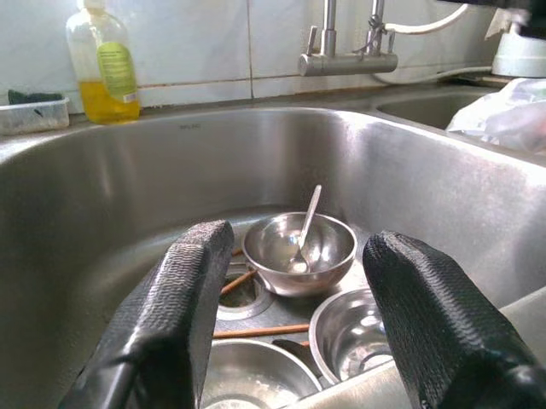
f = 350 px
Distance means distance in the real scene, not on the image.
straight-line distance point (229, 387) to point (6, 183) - 28 centimetres
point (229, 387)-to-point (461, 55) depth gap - 40 centimetres
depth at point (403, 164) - 42 centimetres
